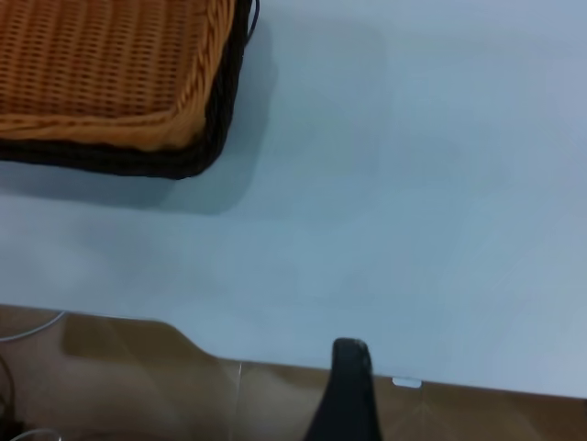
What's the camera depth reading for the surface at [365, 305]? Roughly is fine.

The depth is 447 millimeters.

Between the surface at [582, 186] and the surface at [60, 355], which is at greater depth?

The surface at [60, 355], by depth.

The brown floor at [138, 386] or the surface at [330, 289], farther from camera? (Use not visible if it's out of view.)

The brown floor at [138, 386] sits farther back.

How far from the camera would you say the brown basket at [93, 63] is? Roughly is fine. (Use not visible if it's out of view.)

Estimated at 491 millimeters.

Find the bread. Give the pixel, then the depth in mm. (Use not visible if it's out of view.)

not visible

